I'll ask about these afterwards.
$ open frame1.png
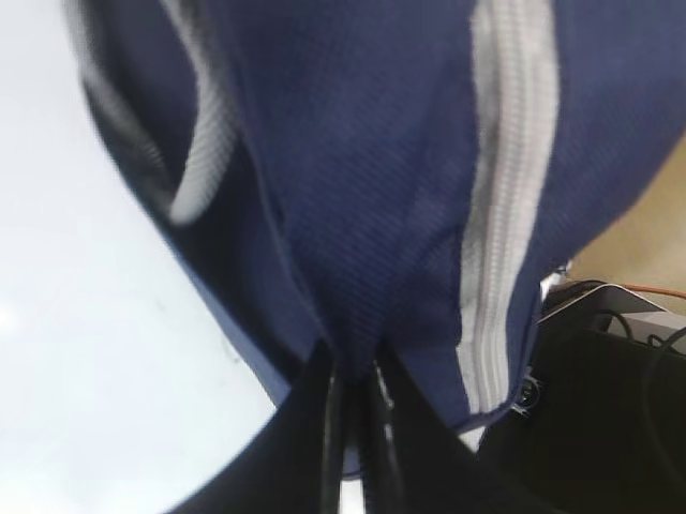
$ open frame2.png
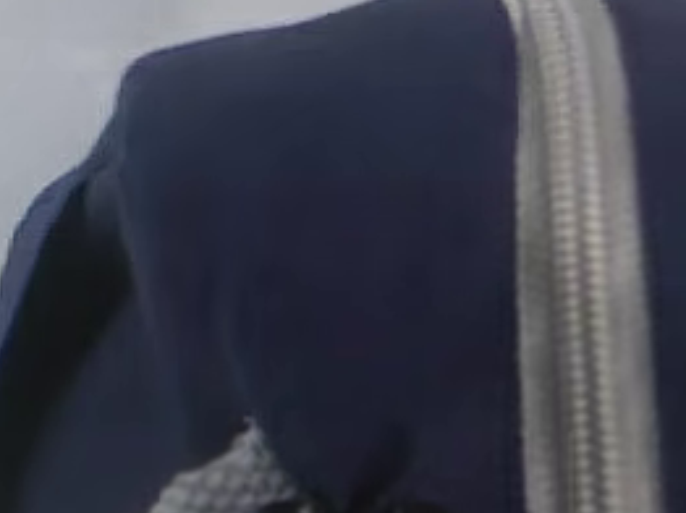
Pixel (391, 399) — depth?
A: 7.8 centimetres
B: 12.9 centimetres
B
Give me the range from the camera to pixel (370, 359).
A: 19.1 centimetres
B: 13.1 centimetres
B
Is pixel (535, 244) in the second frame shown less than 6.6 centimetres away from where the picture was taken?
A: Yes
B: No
B
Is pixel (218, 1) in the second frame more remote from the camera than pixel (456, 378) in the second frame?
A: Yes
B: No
A
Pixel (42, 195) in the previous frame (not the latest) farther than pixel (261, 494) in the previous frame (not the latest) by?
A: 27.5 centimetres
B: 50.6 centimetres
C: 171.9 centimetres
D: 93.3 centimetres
A
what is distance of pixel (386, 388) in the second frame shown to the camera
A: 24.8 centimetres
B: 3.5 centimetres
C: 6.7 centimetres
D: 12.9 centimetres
D
